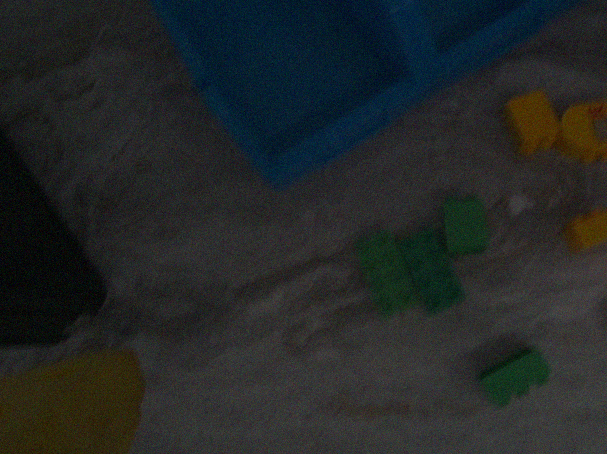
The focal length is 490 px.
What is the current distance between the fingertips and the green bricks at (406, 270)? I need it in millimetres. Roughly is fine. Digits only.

298

